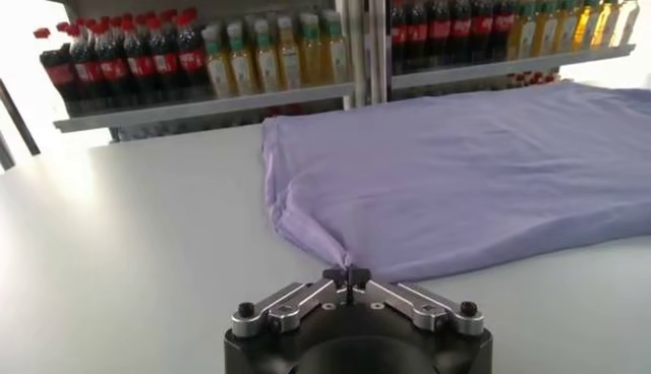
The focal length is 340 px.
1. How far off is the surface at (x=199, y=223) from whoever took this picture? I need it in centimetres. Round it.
31 cm or so.
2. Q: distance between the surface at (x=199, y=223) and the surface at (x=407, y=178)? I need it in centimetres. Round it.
roughly 21 cm
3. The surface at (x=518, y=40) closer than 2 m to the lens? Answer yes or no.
Yes
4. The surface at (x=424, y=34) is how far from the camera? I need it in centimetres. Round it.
Around 102 cm.
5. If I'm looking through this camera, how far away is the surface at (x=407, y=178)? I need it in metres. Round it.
Somewhere near 0.35 m.
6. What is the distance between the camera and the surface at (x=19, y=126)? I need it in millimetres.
It's about 875 mm away.
